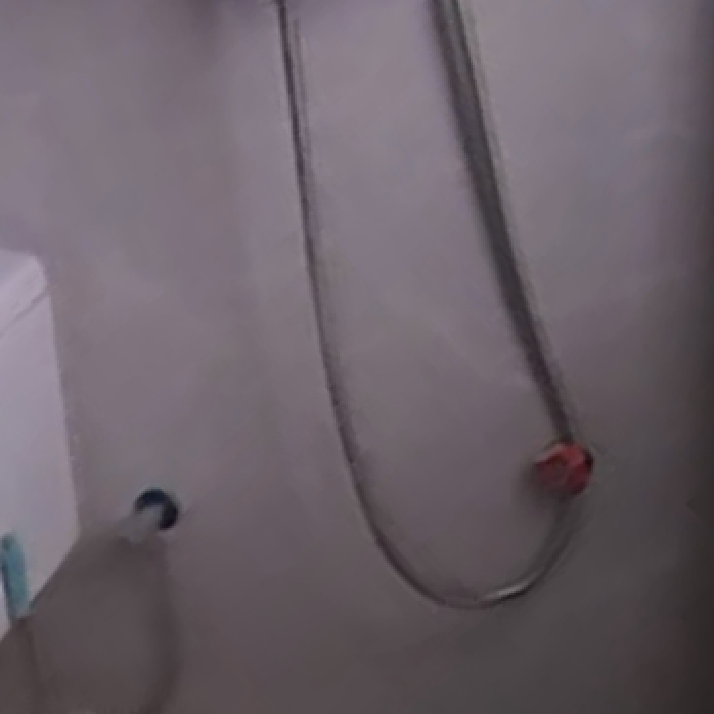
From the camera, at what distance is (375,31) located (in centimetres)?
136.1

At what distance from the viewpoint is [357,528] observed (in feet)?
4.871

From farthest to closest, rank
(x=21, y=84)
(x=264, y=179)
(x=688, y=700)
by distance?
(x=688, y=700)
(x=21, y=84)
(x=264, y=179)

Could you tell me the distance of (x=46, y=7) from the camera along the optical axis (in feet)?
4.781

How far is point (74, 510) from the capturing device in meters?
1.693

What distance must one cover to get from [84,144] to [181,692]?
2.155ft

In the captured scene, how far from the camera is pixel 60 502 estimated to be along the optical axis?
1688mm

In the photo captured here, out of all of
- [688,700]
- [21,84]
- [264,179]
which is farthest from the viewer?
[688,700]

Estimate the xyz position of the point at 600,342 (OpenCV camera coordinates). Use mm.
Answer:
(248, -15, 1582)

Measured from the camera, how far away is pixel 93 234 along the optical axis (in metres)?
1.504

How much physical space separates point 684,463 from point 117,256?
600 mm

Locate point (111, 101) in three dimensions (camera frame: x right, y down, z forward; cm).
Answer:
(-23.3, -24.3, 143.3)

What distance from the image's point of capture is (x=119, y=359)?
1.574 m

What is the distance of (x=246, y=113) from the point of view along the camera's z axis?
1335 mm

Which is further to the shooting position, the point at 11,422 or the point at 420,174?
the point at 11,422

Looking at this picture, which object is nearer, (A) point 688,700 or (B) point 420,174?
(B) point 420,174

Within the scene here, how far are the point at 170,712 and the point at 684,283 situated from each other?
77.0cm

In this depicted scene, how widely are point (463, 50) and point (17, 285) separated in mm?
487

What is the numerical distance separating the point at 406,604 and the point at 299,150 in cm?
46.4

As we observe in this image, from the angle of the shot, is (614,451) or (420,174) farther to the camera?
(614,451)

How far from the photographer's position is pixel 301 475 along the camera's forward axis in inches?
59.23

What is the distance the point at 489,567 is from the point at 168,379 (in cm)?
37.6

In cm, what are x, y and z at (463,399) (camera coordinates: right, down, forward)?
(10.2, 4.2, 149.1)
